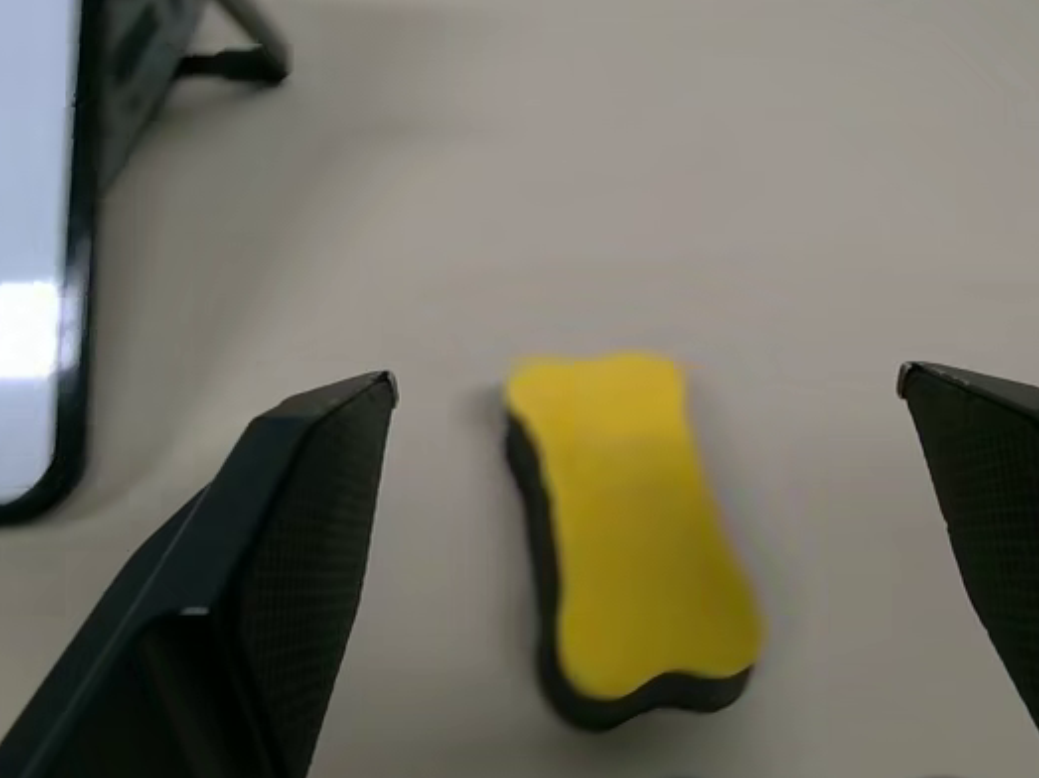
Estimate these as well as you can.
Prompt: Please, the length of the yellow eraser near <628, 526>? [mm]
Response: 71 millimeters.

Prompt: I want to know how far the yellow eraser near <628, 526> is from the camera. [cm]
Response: 14.4 centimeters.

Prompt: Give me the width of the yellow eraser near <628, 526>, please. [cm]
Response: 3.8 centimeters.

